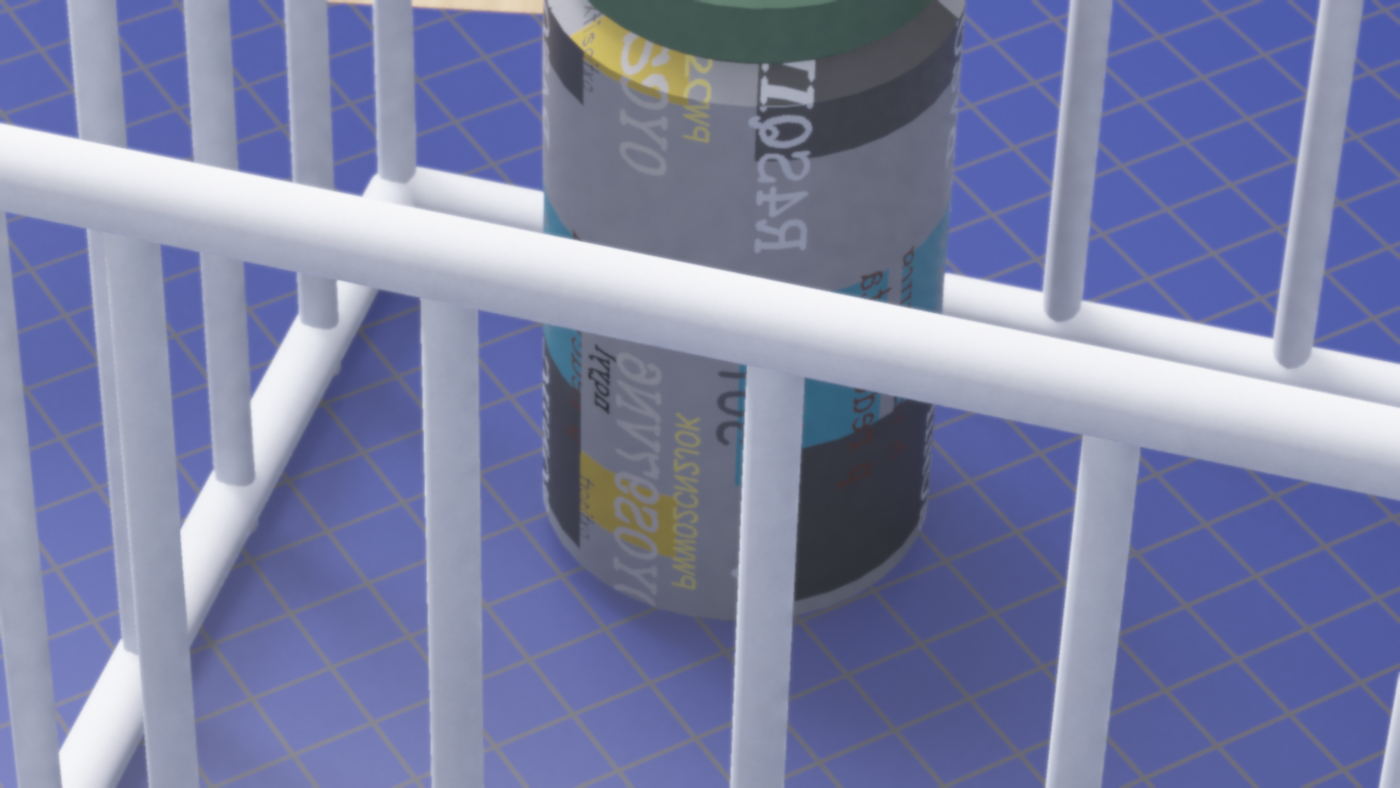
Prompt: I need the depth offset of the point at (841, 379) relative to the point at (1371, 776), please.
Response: -8.7 inches.

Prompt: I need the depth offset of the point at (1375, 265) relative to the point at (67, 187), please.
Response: 12.2 inches.

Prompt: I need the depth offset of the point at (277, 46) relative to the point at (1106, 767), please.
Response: 6.0 inches.

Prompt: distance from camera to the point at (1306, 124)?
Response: 33.4 inches.

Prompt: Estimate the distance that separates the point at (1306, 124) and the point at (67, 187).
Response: 12.0 inches.

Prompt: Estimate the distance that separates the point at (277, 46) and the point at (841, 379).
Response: 15.6 inches.

